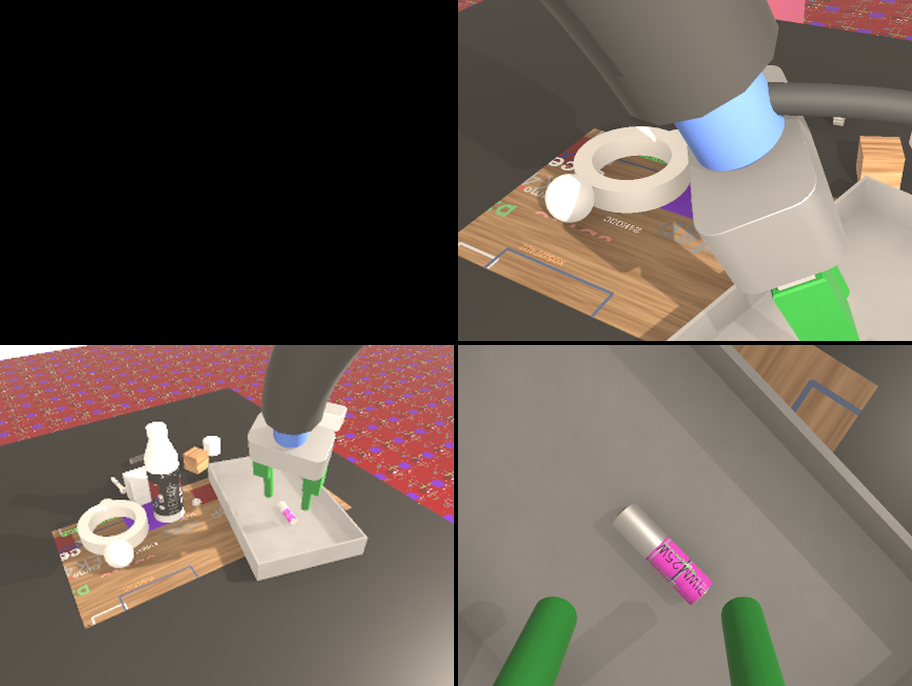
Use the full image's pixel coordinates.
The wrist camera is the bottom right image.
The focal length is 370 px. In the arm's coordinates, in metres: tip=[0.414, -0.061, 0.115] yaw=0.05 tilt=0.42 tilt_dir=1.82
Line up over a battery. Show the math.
Battery: pixel (661, 553)
Spot straight below the gripper: (666, 584)
Error right in the image ≈ 0.000 m
Error up in the image ≈ 0.017 m
Image right, in the arm's axes = (cos(yaw), sin(yaw)) = (cos(0.05), sin(0.05)) = (0.999, 0.050)
Image up, in the arm's axes = (-sin(yaw), cos(yaw)) = (-0.050, 0.999)
Move = error right × image right + error up × image up = 0.000 × (0.999, 0.050) + 0.017 × (-0.050, 0.999) = (-0.001, 0.017) m
New position = tip + move = (0.414, -0.061) + (-0.001, 0.017) = (0.413, -0.044) m
Length of the move = √((-0.001)² + 0.017²) = 0.017 m
Lined up before the move (within 0.02 m)? 0.017 < 0.02, so yes
